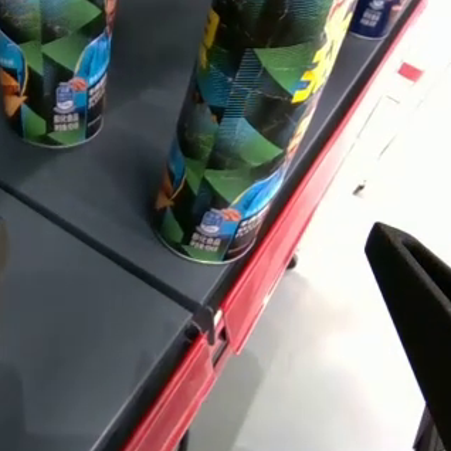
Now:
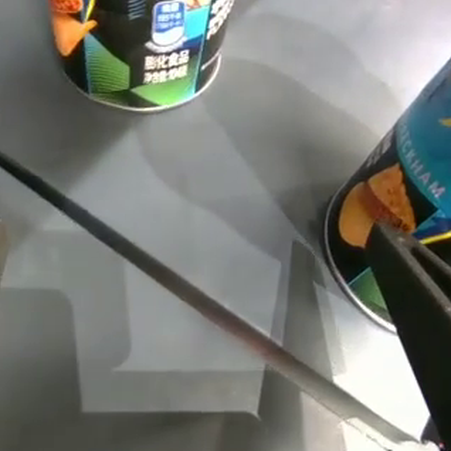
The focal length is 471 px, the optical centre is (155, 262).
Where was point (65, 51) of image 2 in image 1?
[10, 114]
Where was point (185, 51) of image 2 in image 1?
[76, 114]
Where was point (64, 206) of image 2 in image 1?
[15, 194]
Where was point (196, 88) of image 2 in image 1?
[86, 136]
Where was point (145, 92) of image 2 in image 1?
[55, 136]
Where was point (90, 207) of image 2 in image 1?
[24, 194]
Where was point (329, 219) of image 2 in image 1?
[152, 201]
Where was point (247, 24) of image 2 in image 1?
[119, 109]
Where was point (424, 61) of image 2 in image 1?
hidden
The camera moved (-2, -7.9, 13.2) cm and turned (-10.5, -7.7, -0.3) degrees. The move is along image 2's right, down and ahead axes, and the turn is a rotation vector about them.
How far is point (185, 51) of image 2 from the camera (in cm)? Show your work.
Same point in image 1: (76, 114)
Lens distortion: small
Corrected for the turn = (76, 114) rotated by (10.5, 7.7, 0.3) degrees = (138, 15)
Parallax in x = 138 - 185 = -47 px
Pixels from centre = 138 - 155 = -17 px
Depth = (focal length · move right - pixels from centre · move ahead) / parallax = (471 · (-2) - (-17) · 13.2) / (-47) = (-942 - (-224.4)) / (-47) = -717.6 / (-47) = 15.3 cm
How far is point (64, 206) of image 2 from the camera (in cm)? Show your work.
Same point in image 1: (15, 194)
Lens distortion: small
Corrected for the turn = (15, 194) rotated by (10.5, 7.7, 0.3) degrees = (78, 105)
Parallax in y = 105 - 206 = -101 px
Pixels from centre = 105 - 262 = -157 px
Depth = (focal length · move down - pixels from centre · move ahead) / parallax = (471 · (-7.9) - (-157) · 13.2) / (-101) = (-3720.9 - (-2072.4)) / (-101) = -1648.5 / (-101) = 16.3 cm
